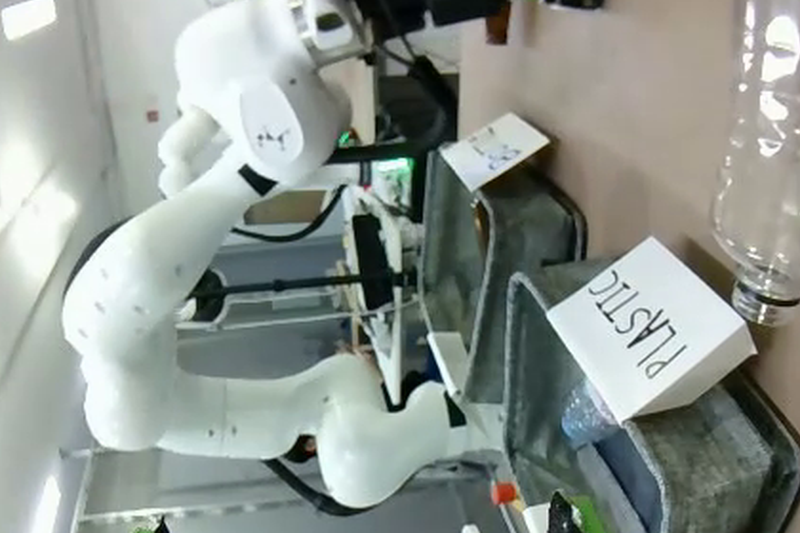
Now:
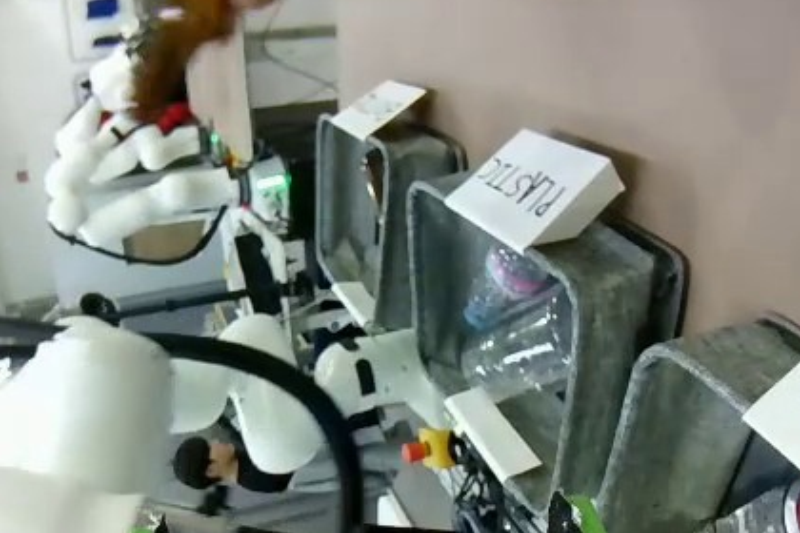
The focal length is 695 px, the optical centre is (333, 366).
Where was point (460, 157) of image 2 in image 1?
[579, 230]
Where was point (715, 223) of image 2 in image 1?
out of view
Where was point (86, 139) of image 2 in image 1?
[203, 107]
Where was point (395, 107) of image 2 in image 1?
[512, 155]
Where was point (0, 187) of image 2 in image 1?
[129, 126]
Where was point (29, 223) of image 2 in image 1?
[155, 164]
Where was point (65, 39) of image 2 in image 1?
out of view
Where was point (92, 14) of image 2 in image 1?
out of view
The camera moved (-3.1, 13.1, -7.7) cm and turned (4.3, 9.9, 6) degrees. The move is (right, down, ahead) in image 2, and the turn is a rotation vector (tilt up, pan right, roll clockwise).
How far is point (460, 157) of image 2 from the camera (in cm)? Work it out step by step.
Match in image 1: (579, 230)
Lens distortion: too large to triangulate
Depth by eye ≈ 73.9 cm
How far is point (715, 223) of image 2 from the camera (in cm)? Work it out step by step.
Match in image 1: out of view, so can't triangulate
Depth by eye ≈ 41.8 cm
